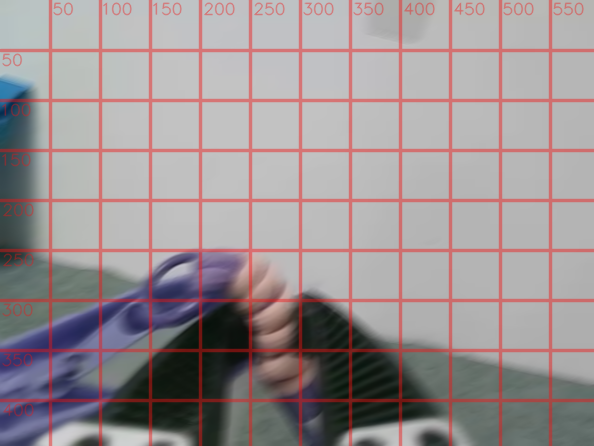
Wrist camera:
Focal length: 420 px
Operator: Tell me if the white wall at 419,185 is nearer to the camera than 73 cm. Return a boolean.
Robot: true
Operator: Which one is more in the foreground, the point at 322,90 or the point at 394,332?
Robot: the point at 322,90
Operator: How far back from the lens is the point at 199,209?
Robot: 49.1 cm
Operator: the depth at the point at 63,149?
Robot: 48.5 cm
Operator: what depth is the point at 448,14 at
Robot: 39.8 cm
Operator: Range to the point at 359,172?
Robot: 45.8 cm
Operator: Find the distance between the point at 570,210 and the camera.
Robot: 43.5 cm
